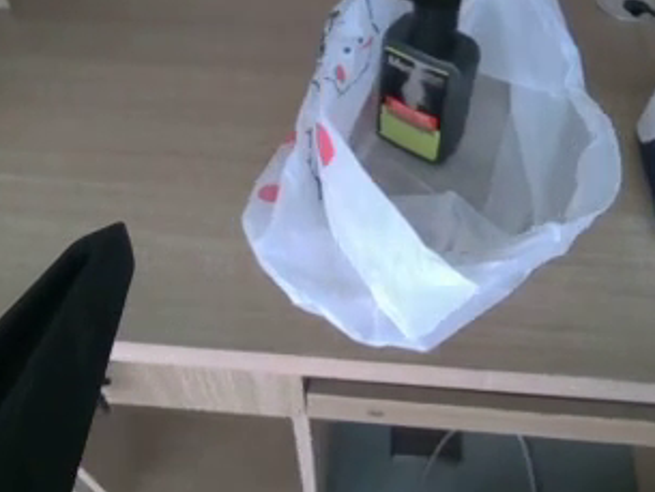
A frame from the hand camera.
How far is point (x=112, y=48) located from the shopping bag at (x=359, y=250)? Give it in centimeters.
~33.3 cm
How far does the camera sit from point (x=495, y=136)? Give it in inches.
Roughly 22.0 in.
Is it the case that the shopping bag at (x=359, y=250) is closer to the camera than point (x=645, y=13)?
Yes
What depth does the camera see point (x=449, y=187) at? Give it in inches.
It's 20.9 in away.
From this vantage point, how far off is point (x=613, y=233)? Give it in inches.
Approximately 20.2 in.
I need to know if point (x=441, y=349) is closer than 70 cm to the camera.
Yes
